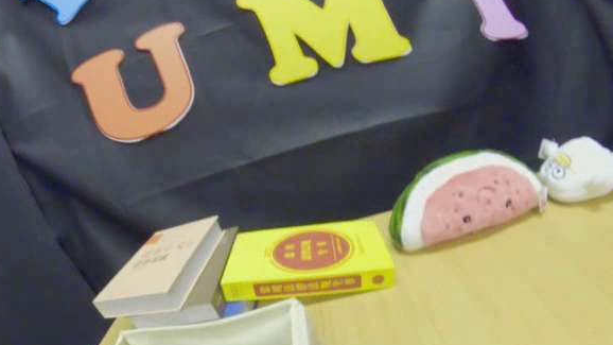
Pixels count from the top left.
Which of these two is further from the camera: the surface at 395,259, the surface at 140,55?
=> the surface at 140,55
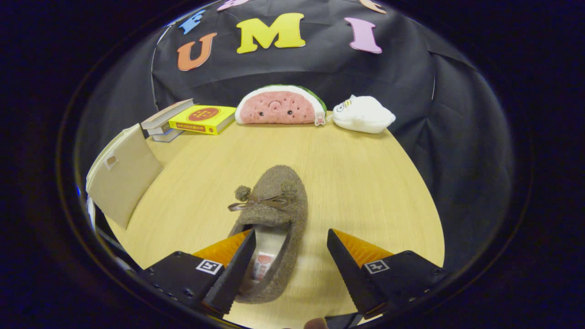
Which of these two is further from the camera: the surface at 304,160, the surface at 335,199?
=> the surface at 304,160
